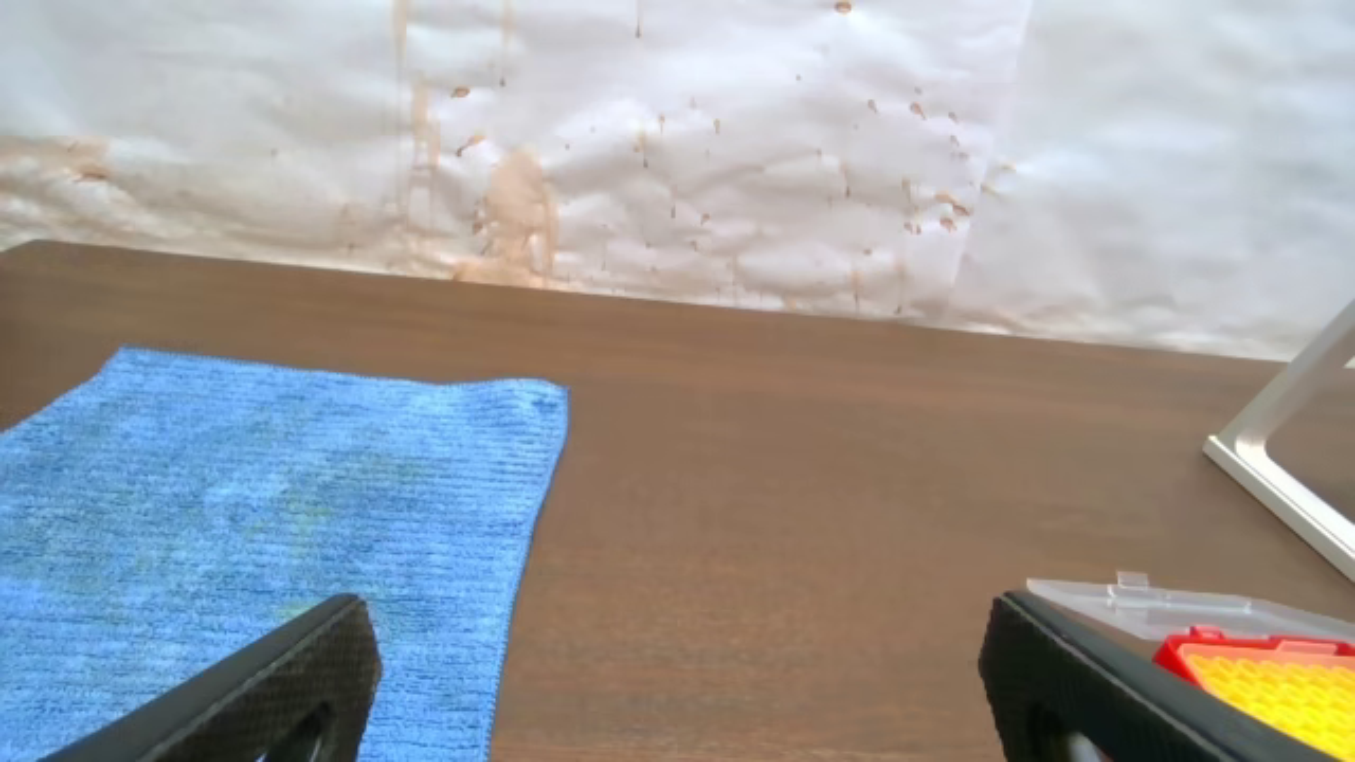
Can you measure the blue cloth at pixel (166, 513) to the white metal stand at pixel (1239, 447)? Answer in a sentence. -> It comes to 65.0 centimeters.
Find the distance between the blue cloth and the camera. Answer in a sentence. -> It's 33.1 centimeters away.
